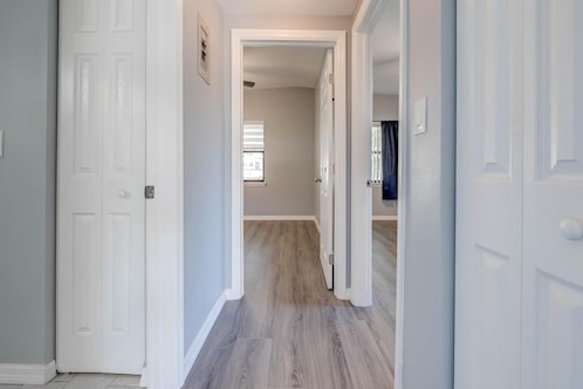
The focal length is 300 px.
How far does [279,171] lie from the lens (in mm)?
5999

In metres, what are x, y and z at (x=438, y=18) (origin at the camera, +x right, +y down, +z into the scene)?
(0.47, -0.56, 0.89)

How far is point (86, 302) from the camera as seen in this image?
1485 millimetres

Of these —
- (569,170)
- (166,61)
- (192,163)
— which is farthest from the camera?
(192,163)

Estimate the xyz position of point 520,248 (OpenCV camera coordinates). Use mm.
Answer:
(531, 123, 689)

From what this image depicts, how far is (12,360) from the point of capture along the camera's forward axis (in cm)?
145

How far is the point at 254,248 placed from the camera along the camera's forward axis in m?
3.91

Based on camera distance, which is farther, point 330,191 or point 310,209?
point 310,209

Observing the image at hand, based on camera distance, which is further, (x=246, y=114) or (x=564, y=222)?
(x=246, y=114)

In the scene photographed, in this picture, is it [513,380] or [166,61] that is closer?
[513,380]

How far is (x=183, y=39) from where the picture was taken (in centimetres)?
135

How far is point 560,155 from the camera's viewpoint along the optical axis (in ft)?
1.88

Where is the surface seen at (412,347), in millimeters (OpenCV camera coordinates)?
(456, 569, 1148)

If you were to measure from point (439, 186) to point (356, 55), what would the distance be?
1.59m

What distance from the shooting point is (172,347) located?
1376 mm

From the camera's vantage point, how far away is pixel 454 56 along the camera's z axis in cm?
88

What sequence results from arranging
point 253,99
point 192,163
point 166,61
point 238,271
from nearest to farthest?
point 166,61 → point 192,163 → point 238,271 → point 253,99

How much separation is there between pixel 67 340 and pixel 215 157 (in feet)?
4.16

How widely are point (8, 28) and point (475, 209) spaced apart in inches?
82.4

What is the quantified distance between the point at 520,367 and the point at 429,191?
0.51 meters

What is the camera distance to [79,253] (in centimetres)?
147

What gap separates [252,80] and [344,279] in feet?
12.8

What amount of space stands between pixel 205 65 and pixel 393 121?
194 inches
